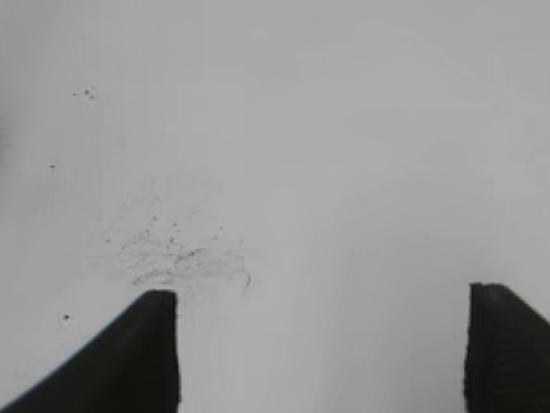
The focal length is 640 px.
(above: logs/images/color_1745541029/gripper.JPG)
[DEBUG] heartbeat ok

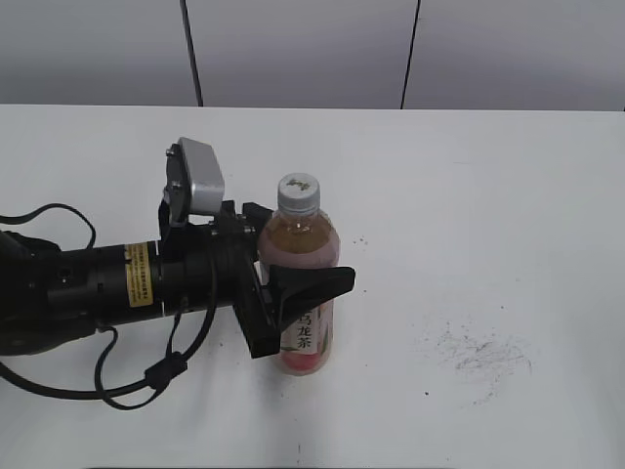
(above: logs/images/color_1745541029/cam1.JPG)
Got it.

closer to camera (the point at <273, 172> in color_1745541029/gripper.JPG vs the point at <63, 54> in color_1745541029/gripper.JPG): the point at <273, 172> in color_1745541029/gripper.JPG
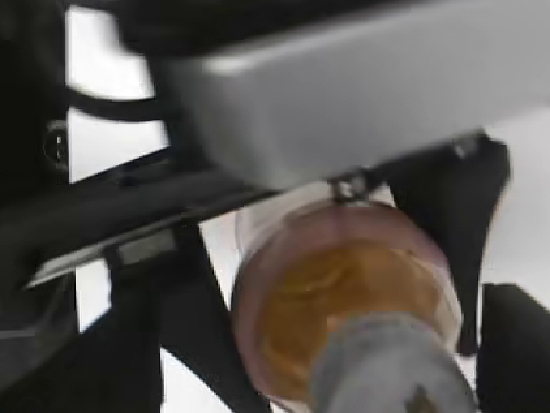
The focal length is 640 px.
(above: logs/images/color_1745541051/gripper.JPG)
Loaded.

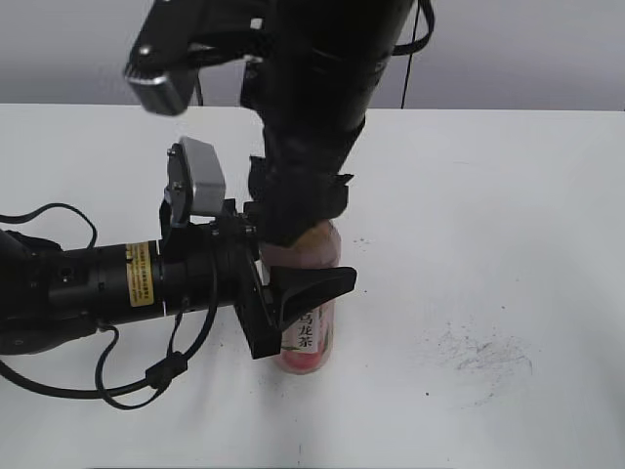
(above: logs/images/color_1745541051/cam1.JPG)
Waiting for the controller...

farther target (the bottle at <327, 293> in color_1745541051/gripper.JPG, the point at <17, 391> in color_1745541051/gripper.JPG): the bottle at <327, 293> in color_1745541051/gripper.JPG
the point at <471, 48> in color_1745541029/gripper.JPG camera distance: 0.515 metres
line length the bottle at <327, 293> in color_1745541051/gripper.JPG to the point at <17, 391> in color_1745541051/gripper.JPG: 0.070 metres
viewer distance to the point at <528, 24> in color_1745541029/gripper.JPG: 0.527 metres
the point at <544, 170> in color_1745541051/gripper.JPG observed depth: 0.324 metres
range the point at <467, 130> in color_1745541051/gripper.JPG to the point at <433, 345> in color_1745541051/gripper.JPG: 0.041 metres
